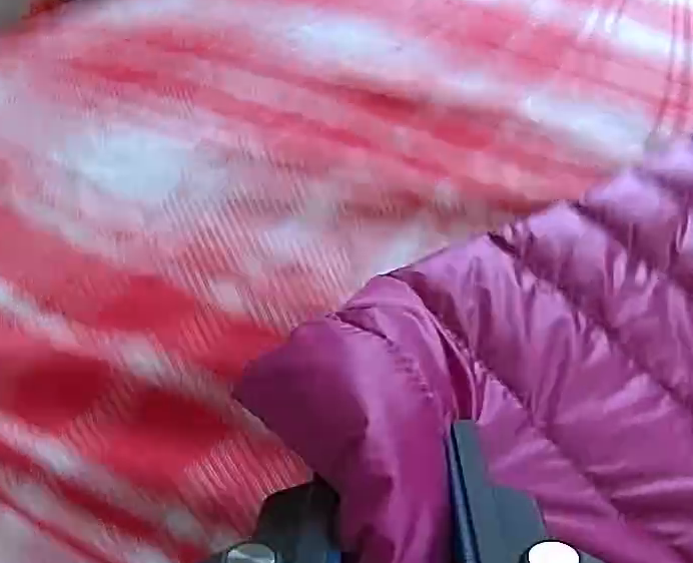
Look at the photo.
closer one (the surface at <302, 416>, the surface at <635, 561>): the surface at <302, 416>
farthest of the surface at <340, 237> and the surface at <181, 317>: the surface at <340, 237>
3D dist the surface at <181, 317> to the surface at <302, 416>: 0.090 meters
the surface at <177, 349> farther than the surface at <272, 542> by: 0.088 meters
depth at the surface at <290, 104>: 0.280 meters
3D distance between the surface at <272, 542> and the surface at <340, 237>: 0.140 meters
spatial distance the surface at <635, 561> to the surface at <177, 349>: 0.135 meters
